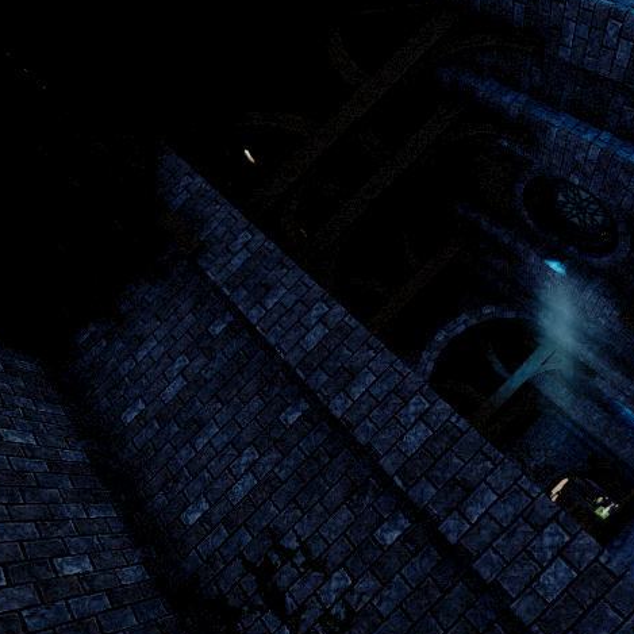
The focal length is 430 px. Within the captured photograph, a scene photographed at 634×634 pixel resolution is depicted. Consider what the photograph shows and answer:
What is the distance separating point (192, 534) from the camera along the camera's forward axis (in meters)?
4.52

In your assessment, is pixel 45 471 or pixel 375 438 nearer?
pixel 375 438

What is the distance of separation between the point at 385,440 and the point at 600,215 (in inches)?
281

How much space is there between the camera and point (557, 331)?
11.9 metres

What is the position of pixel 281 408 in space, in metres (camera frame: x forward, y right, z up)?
(4.70, -0.37, -1.02)

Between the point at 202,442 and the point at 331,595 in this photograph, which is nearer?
the point at 331,595

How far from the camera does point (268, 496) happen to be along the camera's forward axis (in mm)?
4373

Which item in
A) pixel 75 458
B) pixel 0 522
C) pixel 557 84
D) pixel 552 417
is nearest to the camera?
pixel 0 522

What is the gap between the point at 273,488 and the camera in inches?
173

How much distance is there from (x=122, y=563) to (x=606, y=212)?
8997mm

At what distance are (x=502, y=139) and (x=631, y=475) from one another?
1673 cm

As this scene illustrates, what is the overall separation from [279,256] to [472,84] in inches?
200

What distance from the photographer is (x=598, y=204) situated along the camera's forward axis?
7.96 meters

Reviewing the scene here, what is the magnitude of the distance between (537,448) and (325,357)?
736 inches

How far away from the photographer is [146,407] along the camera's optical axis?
5.38m

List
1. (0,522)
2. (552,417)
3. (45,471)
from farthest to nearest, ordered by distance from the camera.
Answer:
(552,417), (45,471), (0,522)

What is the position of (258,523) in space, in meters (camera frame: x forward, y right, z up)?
(4.30, -0.58, -2.12)

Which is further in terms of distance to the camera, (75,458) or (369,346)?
(75,458)

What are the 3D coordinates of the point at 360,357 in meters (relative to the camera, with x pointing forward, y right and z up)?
(4.29, 0.45, -0.42)

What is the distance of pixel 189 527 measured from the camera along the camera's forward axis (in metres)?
4.56

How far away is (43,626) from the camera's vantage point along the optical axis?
315cm

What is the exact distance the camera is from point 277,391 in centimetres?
481

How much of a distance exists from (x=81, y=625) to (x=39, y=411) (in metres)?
2.63
